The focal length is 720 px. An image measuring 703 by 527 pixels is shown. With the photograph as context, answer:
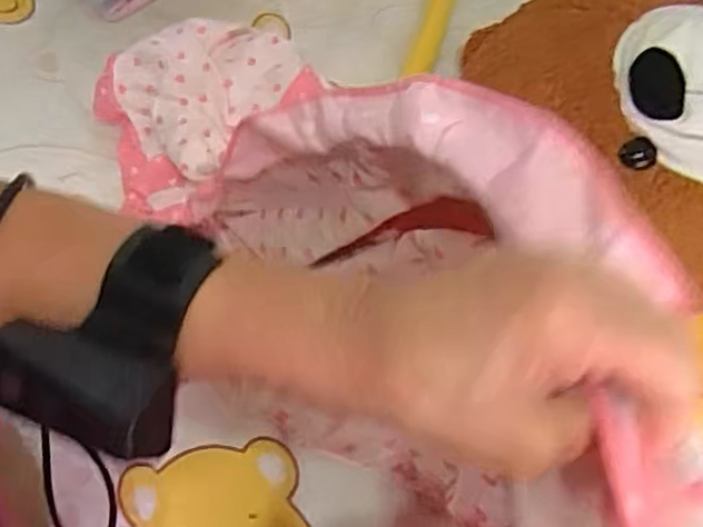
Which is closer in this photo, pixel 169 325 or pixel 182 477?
pixel 169 325

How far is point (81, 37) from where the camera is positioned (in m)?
0.969

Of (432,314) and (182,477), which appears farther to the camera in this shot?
(182,477)

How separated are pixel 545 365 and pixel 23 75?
3.076 ft

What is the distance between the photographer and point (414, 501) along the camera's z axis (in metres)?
0.825

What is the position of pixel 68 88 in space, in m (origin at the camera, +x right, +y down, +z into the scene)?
(-0.393, -0.241, 0.937)

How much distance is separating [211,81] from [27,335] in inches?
27.36

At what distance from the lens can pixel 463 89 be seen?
0.411 metres

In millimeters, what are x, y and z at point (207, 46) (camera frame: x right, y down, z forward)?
(-190, -286, 910)

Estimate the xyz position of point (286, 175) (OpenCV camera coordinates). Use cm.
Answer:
(-5.6, -7.5, 60.2)

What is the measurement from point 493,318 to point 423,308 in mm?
23

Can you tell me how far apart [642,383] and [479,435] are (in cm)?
5.0

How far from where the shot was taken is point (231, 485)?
0.819m

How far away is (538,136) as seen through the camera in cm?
35.1

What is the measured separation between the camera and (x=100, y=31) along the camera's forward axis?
0.983m

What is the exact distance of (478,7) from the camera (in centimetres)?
110.3

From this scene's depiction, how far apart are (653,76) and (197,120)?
49.5cm

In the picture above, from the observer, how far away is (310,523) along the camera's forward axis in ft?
2.688

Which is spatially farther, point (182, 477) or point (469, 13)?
point (469, 13)

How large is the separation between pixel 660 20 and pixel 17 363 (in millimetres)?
768

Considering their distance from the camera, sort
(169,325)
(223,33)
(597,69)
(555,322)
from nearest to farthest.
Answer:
(555,322) → (169,325) → (597,69) → (223,33)

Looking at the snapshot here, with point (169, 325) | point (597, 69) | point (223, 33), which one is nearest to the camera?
point (169, 325)

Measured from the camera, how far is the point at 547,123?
0.353 m
